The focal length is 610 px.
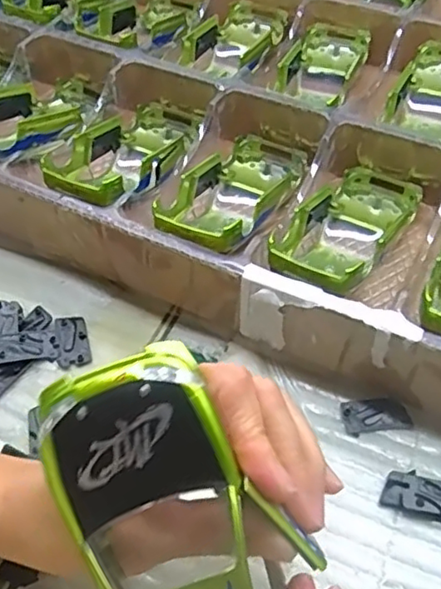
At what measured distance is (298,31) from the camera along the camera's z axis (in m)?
0.502

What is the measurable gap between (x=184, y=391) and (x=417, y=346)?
0.497ft

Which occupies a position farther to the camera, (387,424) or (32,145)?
(32,145)

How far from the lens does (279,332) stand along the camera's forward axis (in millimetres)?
320

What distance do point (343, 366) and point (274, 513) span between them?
0.145 m

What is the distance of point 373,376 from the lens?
1.023ft

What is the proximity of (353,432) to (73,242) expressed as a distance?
193 millimetres

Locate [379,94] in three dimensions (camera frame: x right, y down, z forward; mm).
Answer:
(117, -148, 456)

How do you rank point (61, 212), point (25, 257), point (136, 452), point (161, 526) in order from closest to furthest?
point (136, 452), point (161, 526), point (61, 212), point (25, 257)

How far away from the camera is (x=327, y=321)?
0.300 meters

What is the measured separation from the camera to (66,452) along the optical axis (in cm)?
17.1

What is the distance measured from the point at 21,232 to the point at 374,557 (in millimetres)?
267

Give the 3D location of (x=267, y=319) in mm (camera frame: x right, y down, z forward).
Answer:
(24, 13, 316)

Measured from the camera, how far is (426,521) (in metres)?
0.280

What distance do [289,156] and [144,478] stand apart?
0.305m

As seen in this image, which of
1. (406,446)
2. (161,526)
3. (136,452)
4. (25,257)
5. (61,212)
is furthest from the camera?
(25,257)

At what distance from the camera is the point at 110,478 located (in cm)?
16.9

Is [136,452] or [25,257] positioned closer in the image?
[136,452]

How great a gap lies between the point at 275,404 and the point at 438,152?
0.253 m

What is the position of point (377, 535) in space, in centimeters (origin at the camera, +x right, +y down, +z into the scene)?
(7.1, 10.9, 27.6)

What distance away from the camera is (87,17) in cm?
52.2

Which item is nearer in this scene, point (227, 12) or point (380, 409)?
point (380, 409)

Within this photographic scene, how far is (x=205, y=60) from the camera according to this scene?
505 millimetres
